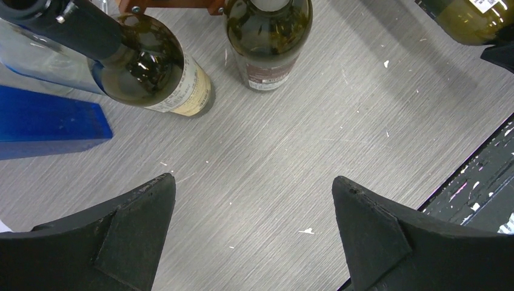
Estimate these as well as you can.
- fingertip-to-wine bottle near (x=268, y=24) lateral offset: right: 0.4 in
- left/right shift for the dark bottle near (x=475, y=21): right: 9.3 in
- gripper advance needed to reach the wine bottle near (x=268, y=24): 4.2 in
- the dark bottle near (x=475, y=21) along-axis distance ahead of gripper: 7.9 in
